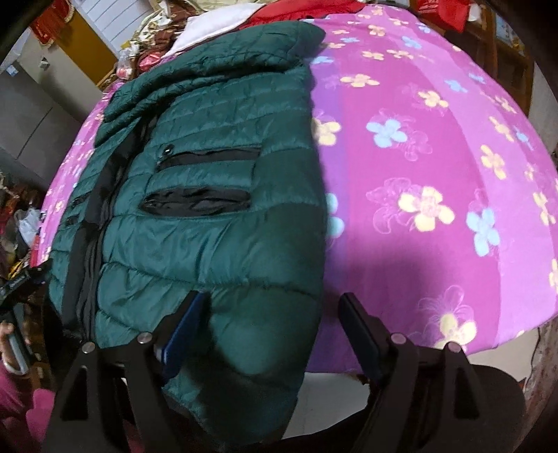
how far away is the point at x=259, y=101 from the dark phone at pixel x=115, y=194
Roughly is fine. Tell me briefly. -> I don't see a dark phone.
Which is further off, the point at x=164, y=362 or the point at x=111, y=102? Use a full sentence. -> Ranking the point at x=164, y=362 and the point at x=111, y=102 by depth, the farther comes out as the point at x=111, y=102.
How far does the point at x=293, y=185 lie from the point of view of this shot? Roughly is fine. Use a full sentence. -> From the viewpoint of this photo, the point at x=293, y=185 is 12 cm away.
